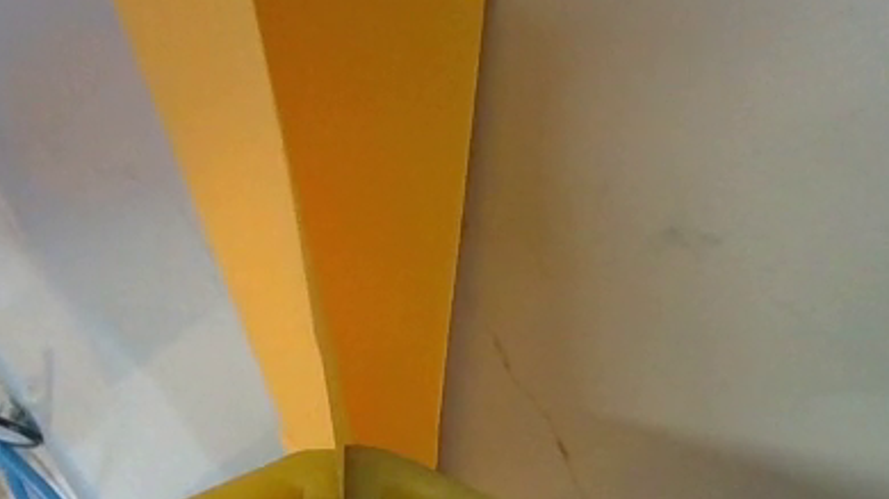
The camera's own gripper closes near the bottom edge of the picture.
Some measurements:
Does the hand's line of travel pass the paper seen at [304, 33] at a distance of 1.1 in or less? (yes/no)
no
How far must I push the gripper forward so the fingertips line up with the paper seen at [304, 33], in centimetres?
3.4
